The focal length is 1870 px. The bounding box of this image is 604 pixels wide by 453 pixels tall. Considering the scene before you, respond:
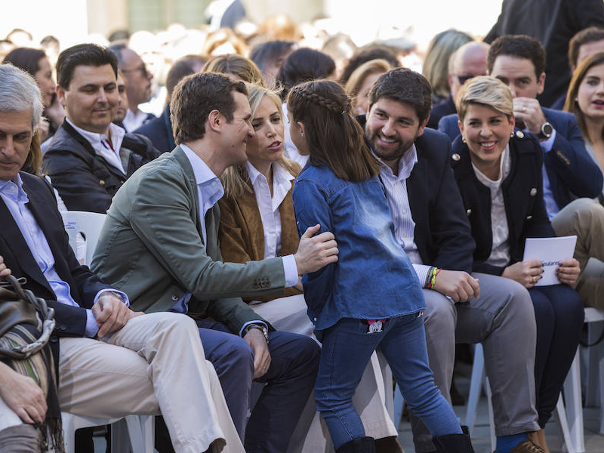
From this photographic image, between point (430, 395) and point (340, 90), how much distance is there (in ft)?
3.63

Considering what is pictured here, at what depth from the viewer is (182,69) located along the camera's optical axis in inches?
440

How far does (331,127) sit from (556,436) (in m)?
2.57

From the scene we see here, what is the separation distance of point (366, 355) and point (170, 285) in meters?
0.72

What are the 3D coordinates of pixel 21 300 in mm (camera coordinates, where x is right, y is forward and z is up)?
(-807, 5379, -212)

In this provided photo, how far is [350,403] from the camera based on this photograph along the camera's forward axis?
6.48 m

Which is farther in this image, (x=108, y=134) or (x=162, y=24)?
(x=162, y=24)

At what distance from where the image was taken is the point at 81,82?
28.3 feet

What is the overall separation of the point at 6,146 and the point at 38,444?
1.27 meters

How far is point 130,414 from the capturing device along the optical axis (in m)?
5.75

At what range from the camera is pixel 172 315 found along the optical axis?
581 cm

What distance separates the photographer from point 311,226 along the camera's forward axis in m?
6.37

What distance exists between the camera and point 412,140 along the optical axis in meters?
7.44

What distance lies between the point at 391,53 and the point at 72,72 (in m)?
3.44

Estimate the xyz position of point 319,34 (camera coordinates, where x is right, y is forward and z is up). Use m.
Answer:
(0.21, 22.20, 2.28)

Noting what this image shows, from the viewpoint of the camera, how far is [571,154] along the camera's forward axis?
8837 mm

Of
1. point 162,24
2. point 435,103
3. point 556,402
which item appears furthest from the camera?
point 162,24

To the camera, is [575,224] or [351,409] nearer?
[351,409]

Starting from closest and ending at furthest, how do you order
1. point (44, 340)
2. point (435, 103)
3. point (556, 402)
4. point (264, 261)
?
point (44, 340)
point (264, 261)
point (556, 402)
point (435, 103)

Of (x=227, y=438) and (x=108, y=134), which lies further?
(x=108, y=134)

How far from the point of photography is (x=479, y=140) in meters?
8.04

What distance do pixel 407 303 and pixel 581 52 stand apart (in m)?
5.54

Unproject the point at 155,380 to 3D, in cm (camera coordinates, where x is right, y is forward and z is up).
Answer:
(-44, 562, -46)
